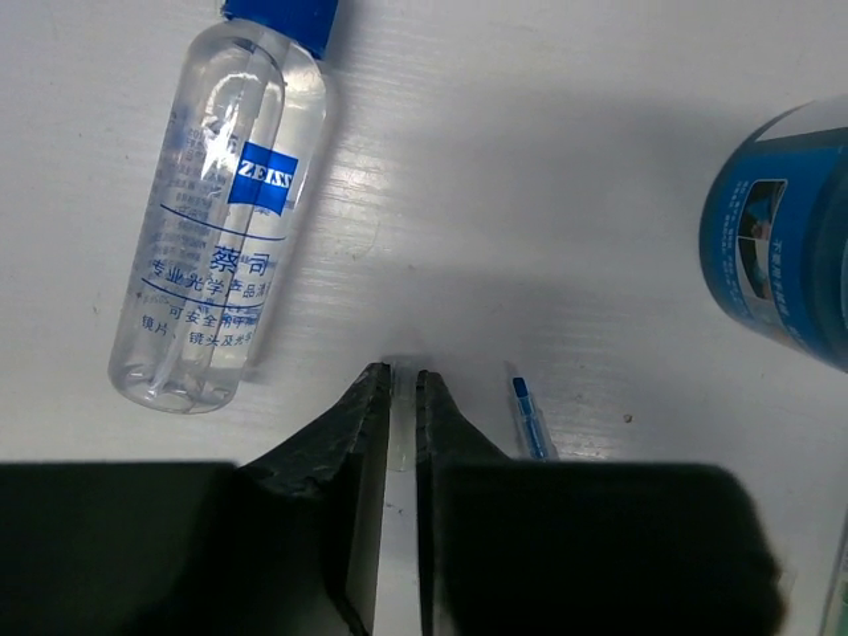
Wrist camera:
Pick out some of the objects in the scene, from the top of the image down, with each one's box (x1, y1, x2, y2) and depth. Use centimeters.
1. clear plastic spray bottle: [109, 0, 338, 413], 10.9 cm
2. blue plastic jar: [700, 95, 848, 370], 11.0 cm

